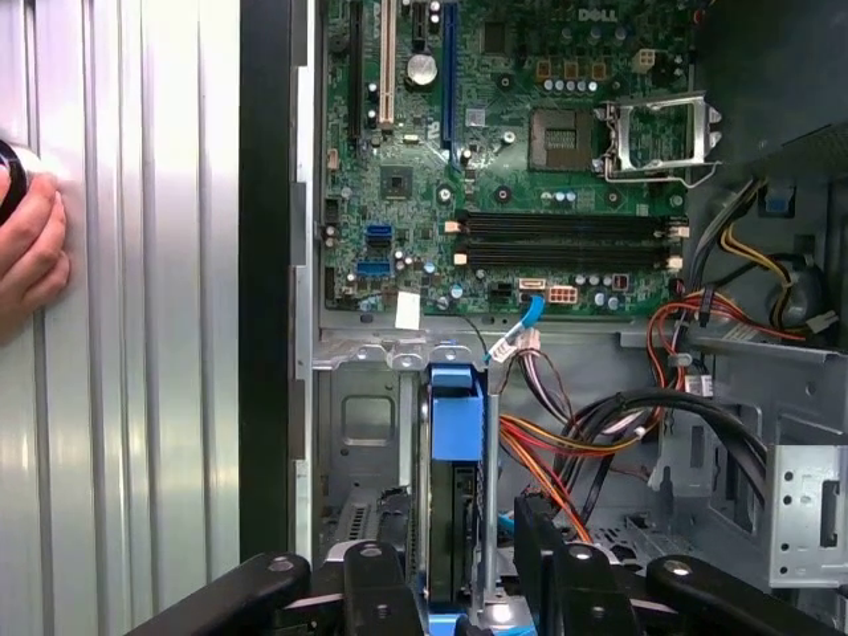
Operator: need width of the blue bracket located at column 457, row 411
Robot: Just about 2.2 cm.
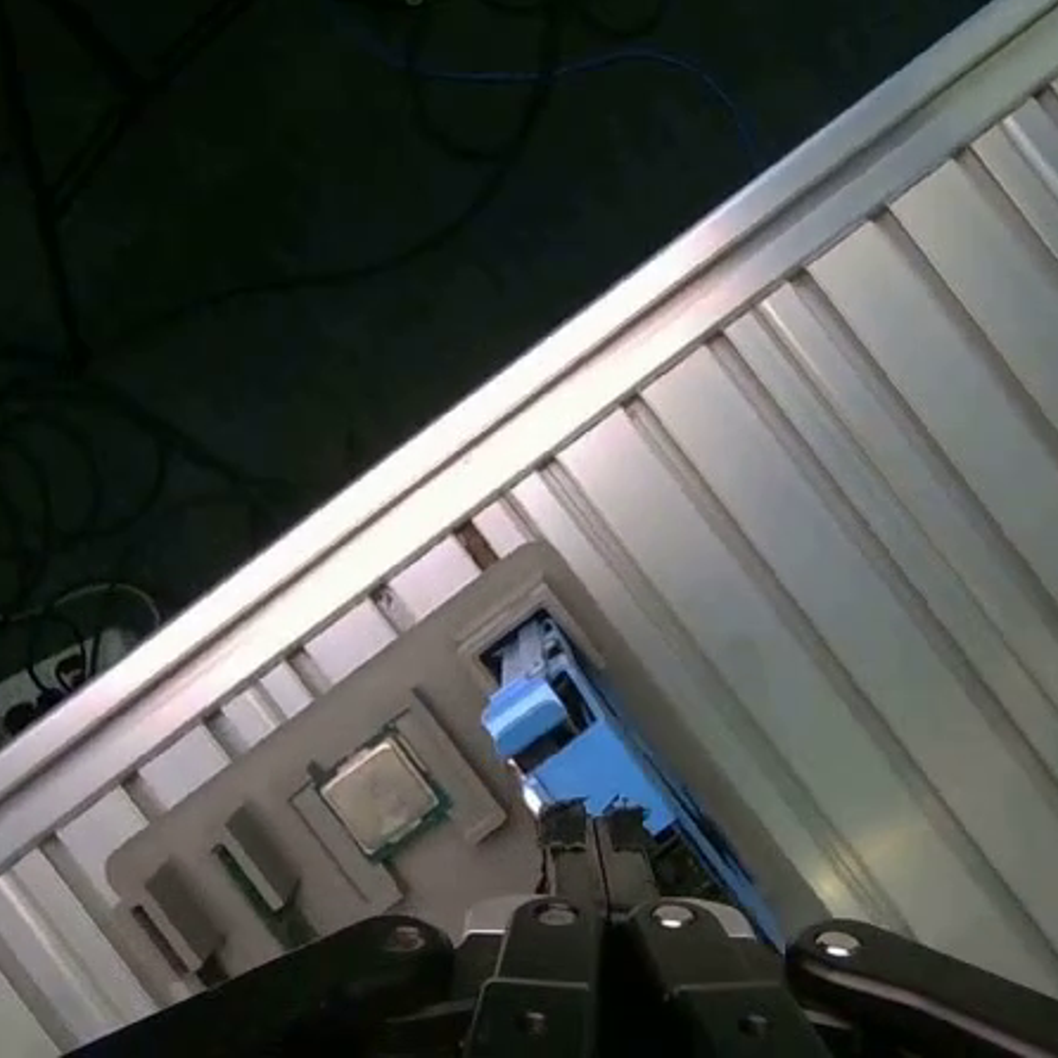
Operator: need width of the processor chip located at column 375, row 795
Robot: Just about 3.2 cm.
